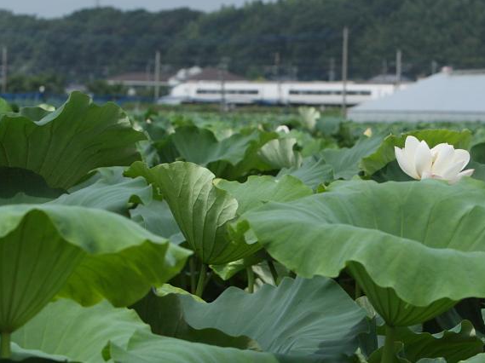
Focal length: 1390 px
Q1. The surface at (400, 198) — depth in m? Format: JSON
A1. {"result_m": 2.57}

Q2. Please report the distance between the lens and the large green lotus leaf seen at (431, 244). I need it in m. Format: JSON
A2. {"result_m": 2.57}

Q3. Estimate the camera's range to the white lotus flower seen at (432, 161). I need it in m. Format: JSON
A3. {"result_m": 2.65}

